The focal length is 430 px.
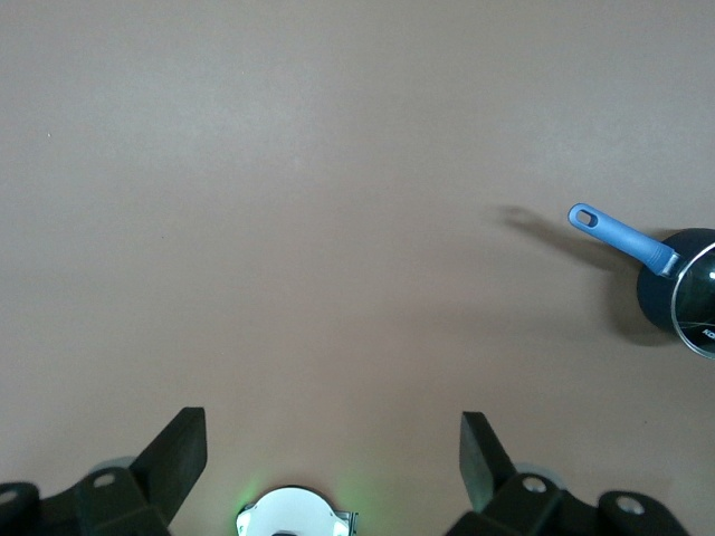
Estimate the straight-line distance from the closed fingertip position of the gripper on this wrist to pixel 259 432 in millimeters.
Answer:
594

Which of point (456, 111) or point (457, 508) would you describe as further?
point (457, 508)

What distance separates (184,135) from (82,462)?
0.568 metres

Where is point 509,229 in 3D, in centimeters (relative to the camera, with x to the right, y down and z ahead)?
(21.6, -6.3, 62.6)

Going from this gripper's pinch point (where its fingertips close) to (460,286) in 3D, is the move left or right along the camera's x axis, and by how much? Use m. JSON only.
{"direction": "right", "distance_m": 0.159}

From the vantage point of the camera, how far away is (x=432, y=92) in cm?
58.6

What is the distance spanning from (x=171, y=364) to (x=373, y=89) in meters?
0.512

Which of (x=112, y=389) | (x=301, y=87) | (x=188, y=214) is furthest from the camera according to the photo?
(x=112, y=389)

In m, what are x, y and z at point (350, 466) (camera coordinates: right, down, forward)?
(-0.018, 0.321, 0.715)

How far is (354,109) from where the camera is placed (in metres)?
0.592

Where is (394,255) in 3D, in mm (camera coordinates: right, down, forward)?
(50, -26, 636)

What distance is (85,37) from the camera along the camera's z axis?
22.62 inches

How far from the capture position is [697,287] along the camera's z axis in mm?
595

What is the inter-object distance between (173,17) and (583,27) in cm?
54.3

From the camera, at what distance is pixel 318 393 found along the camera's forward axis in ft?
2.252

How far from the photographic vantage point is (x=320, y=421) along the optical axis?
2.287 feet

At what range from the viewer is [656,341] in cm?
66.1

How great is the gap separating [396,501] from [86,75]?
801 millimetres

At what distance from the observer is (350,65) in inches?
22.83

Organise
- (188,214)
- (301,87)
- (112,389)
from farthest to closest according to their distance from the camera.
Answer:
(112,389), (188,214), (301,87)

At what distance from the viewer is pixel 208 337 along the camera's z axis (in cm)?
66.8

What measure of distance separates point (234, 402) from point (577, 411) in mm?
549

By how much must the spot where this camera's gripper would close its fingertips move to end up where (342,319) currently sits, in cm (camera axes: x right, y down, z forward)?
(-1.8, 0.9, 49.5)

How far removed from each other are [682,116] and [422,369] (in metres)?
0.509

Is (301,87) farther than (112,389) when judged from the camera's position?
No

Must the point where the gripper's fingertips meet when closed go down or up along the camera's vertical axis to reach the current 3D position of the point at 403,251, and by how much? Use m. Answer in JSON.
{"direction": "up", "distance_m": 0.093}

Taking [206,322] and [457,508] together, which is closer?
[206,322]
